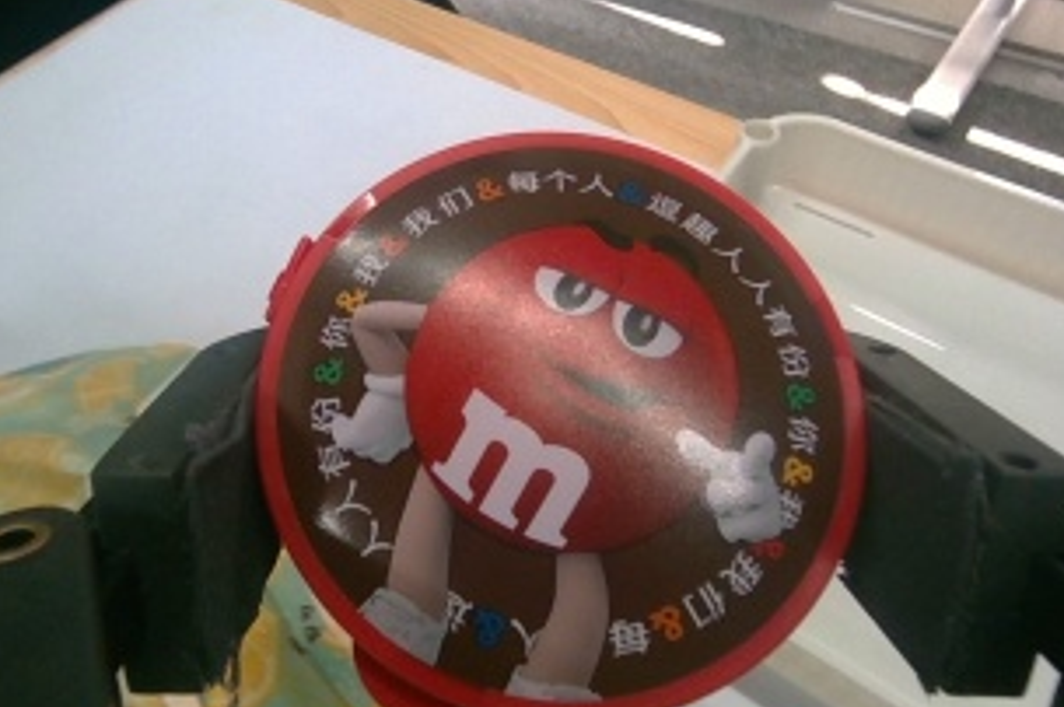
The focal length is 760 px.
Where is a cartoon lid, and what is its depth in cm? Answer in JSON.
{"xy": [558, 393], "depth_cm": 7.9}
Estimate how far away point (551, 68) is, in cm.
44.0
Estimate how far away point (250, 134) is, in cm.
39.7
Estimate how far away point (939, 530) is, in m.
0.071
